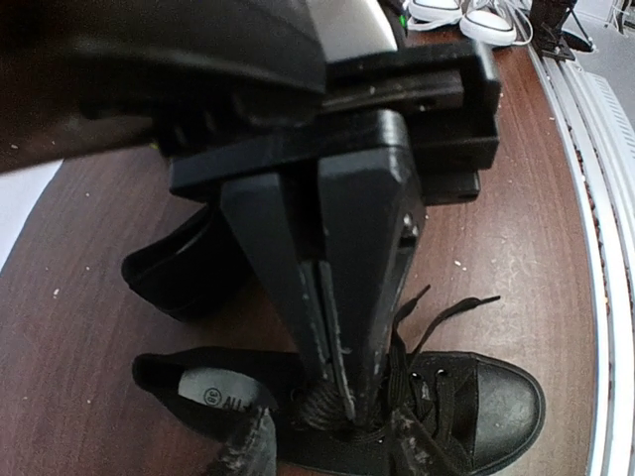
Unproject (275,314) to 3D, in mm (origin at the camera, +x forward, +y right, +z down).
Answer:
(252, -39, 51)

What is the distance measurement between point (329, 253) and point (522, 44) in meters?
0.560

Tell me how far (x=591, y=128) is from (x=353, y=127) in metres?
0.419

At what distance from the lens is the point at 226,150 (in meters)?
0.087

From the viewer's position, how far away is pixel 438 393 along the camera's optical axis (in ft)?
0.545

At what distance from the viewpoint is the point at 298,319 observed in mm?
88

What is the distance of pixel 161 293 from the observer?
21.7 cm

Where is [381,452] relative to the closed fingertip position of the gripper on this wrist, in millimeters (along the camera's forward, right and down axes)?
(69, 30, 62)

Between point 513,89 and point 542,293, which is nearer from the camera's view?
point 542,293

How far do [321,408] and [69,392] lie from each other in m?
0.299

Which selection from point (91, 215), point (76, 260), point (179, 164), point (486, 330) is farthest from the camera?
point (91, 215)

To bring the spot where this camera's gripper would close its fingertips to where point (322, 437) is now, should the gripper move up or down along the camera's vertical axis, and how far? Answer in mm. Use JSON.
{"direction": "down", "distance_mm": 54}

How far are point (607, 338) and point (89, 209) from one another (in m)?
0.559

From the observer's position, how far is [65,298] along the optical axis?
0.940ft

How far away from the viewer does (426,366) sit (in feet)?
0.591

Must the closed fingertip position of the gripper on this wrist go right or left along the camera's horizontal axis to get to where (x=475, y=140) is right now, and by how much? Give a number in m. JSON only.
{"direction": "right", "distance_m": 0.039}

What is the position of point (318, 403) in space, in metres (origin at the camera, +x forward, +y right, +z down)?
(0.090, -0.002, 0.045)

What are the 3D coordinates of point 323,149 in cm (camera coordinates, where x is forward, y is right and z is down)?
(7.5, -0.1, -2.3)

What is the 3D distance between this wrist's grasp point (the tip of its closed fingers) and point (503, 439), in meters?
0.127

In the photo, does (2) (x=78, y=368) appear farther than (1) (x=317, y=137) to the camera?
Yes

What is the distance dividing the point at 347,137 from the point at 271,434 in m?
0.079

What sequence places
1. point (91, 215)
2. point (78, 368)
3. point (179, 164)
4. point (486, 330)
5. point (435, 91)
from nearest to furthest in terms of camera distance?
point (435, 91) < point (179, 164) < point (486, 330) < point (78, 368) < point (91, 215)

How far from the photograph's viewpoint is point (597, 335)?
0.203 metres

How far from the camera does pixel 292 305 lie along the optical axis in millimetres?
87

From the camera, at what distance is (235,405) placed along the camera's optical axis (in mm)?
203

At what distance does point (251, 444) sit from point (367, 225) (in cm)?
5.9

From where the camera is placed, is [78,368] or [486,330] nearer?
[486,330]
